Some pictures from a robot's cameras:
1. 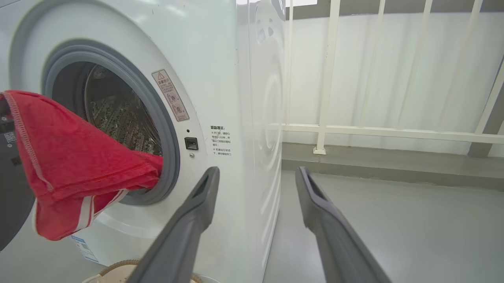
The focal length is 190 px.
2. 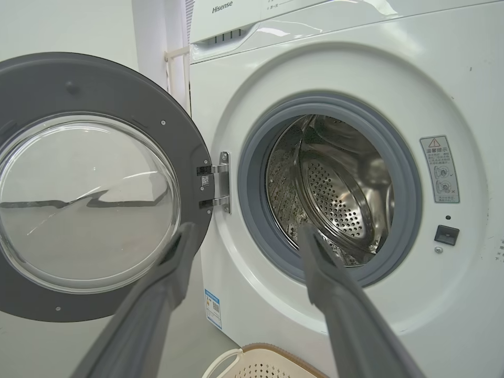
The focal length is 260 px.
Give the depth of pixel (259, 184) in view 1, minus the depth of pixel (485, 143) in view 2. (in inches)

4.8

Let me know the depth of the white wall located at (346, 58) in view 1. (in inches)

37.7

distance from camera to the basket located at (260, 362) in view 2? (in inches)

21.0

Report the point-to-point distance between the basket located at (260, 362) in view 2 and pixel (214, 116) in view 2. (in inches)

20.4

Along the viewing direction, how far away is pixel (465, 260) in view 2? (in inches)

12.3

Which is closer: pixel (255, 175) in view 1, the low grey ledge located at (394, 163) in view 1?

pixel (255, 175) in view 1

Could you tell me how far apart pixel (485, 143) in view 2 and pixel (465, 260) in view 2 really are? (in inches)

5.6

